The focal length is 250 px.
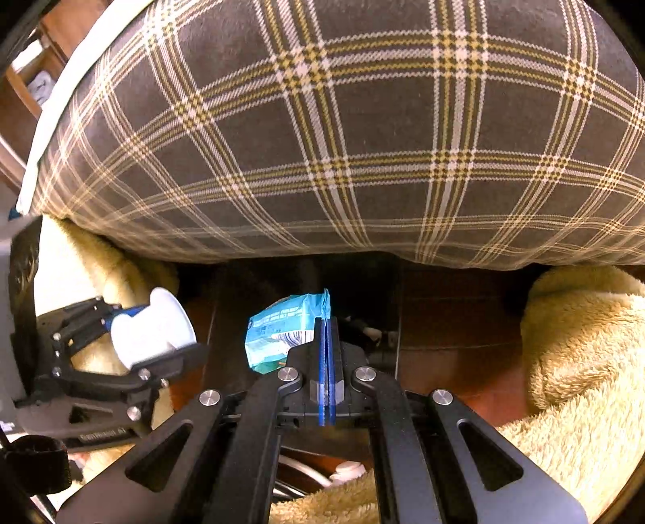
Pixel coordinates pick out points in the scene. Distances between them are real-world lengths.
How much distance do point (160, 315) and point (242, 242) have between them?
2.94 inches

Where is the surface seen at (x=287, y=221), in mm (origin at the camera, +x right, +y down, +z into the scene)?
(-15, -20, 113)

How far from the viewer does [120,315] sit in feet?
0.44

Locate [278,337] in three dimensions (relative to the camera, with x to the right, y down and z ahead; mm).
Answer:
(-23, 40, 132)

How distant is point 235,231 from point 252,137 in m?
0.07

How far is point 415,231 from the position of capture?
0.11 metres

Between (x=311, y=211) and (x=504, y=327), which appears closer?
(x=311, y=211)

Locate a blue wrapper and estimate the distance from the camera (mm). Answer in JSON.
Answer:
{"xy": [282, 335], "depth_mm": 131}

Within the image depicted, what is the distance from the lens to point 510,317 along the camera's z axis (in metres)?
0.31

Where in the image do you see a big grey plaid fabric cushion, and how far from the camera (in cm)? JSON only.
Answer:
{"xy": [343, 129], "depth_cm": 6.3}

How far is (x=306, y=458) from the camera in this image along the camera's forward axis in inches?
12.59

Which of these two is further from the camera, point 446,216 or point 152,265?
point 152,265

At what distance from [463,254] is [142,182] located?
0.593 feet

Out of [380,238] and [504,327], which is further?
[504,327]

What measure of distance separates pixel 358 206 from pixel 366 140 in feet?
0.10

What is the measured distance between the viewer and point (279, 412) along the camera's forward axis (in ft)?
0.21

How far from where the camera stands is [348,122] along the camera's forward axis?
0.06 meters

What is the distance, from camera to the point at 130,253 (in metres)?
0.28

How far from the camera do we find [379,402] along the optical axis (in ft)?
0.21
